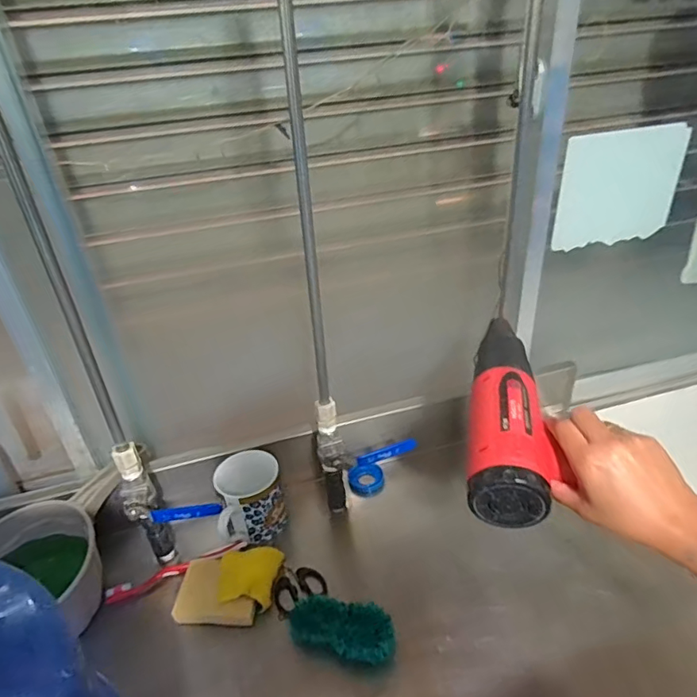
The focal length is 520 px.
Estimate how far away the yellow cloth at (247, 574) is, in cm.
66.0
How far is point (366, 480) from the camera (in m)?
0.799
